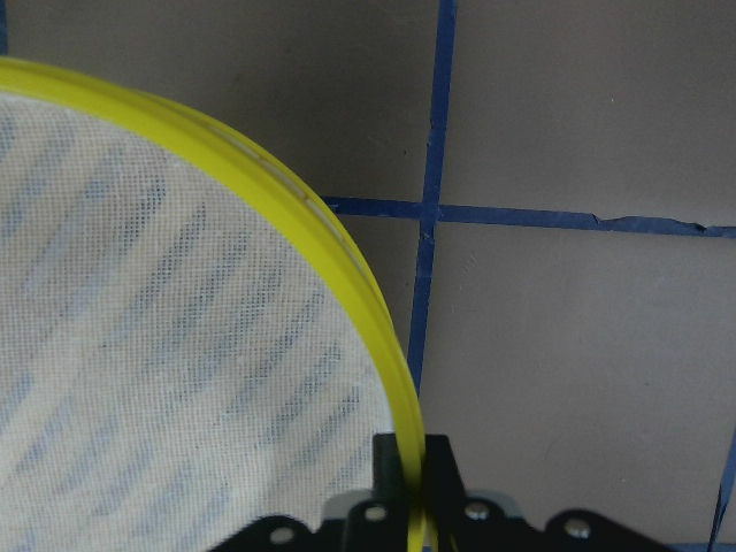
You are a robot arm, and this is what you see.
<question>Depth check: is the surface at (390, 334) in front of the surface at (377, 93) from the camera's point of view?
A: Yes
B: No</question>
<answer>A</answer>
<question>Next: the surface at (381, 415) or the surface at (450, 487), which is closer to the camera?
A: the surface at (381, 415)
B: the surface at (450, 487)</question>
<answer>B</answer>
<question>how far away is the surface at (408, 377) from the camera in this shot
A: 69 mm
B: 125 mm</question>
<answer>B</answer>
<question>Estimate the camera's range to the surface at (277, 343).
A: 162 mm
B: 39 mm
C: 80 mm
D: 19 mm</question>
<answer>A</answer>
